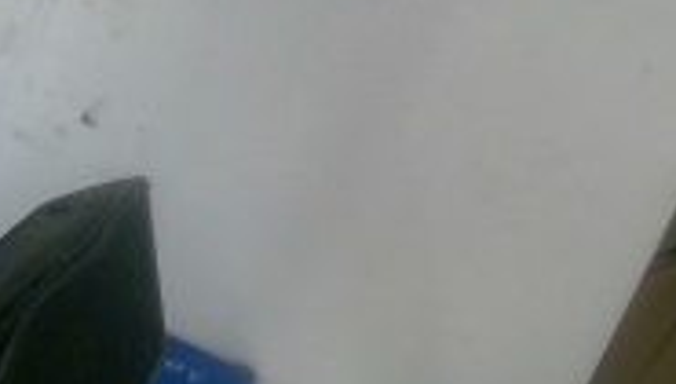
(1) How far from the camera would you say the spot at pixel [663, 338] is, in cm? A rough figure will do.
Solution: 47
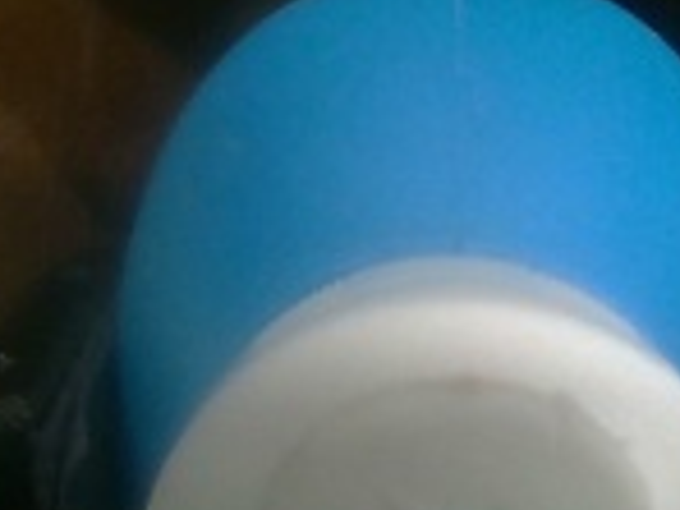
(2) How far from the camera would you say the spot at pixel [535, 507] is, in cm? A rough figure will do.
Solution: 6
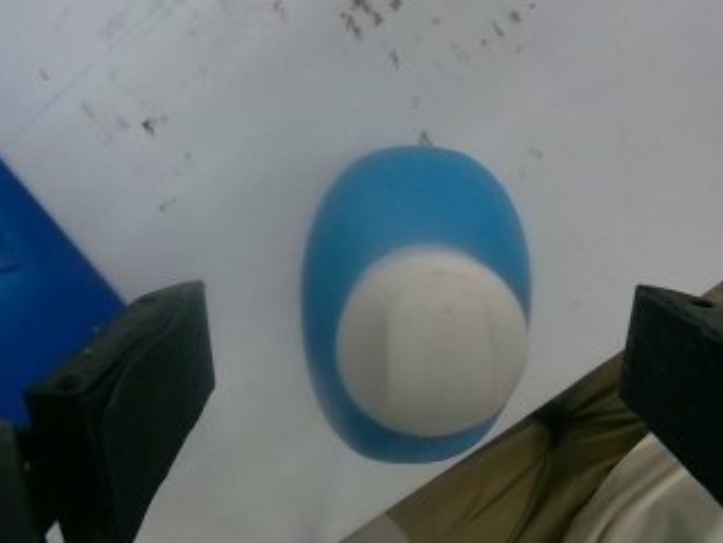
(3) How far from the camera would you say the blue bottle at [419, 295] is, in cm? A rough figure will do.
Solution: 8
